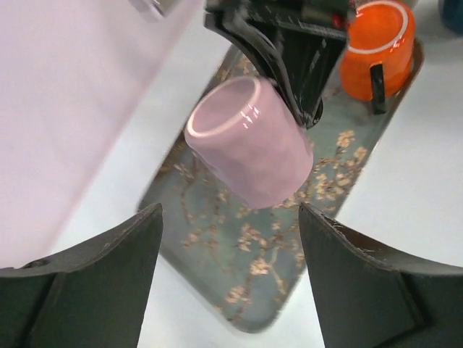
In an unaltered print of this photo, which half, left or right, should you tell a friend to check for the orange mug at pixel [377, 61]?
Right
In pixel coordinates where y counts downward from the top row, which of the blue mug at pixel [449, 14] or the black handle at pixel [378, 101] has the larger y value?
The black handle
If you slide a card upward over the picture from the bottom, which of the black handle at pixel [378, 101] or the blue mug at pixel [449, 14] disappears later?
The blue mug
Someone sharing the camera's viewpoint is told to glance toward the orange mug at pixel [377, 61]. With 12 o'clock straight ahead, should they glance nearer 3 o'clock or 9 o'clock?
3 o'clock
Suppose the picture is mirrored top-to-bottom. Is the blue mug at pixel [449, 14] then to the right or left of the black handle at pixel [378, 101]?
Right
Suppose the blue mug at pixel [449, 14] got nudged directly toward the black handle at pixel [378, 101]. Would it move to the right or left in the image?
Left
